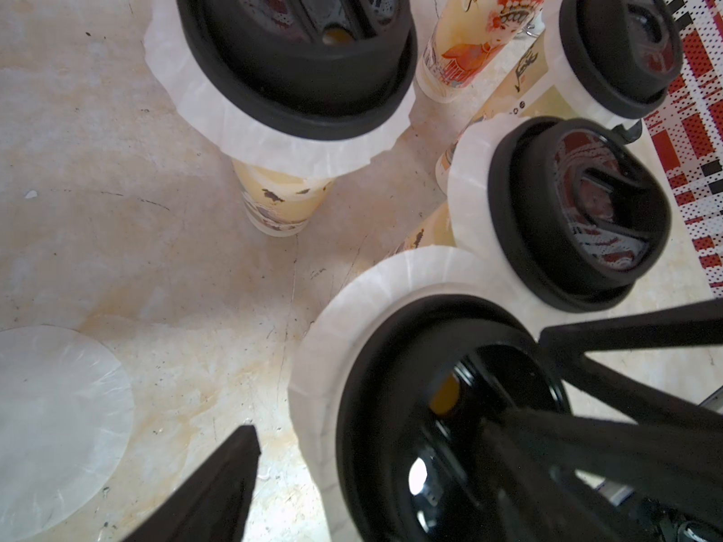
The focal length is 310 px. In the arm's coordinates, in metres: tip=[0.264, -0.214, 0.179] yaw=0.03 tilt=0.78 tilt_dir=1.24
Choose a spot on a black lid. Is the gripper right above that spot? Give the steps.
Black lid: pixel (396, 375)
Spot straight below the gripper: (364, 440)
Offset right in the picture: about 0.006 m
Offset up in the picture: about 0.019 m
Picture right, in the arm's axes = (cos(yaw), sin(yaw)) = (cos(0.03), sin(0.03)) = (1.000, 0.030)
Picture up, in the arm's axes = (-sin(yaw), cos(yaw)) = (-0.030, 1.000)
Move = offset right * picture right + offset up * picture up = 0.006 * (1.000, 0.030) + 0.019 * (-0.030, 1.000) = (0.005, 0.019) m
Target = tip + move = (0.264, -0.214) + (0.005, 0.019) = (0.269, -0.195) m
Length of the move = sqrt(0.005^2 + 0.019^2) = 0.01965 m
Lined up (within 0.02 m)? 0.01965 < 0.02, so yes
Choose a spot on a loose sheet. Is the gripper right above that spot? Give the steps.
Loose sheet: pixel (20, 432)
Spot straight below the gripper: (364, 440)
Offset right in the picture: about -0.173 m
Offset up in the picture: about -0.020 m, ignoring height (the point only appears above the landing spot because of the viewpoint)
Picture right, in the arm's axes = (cos(yaw), sin(yaw)) = (cos(0.03), sin(0.03)) = (1.000, 0.030)
Picture up, in the arm's axes = (-sin(yaw), cos(yaw)) = (-0.030, 1.000)
Move = offset right * picture right + offset up * picture up = -0.173 * (1.000, 0.030) + (-0.020) * (-0.030, 1.000) = (-0.172, -0.025) m
Target = tip + move = (0.264, -0.214) + (-0.172, -0.025) = (0.092, -0.239) m
Length of the move = sqrt((-0.172)^2 + (-0.025)^2) = 0.174 m
Lined up (within 0.02 m)? 0.174 >= 0.02, so no
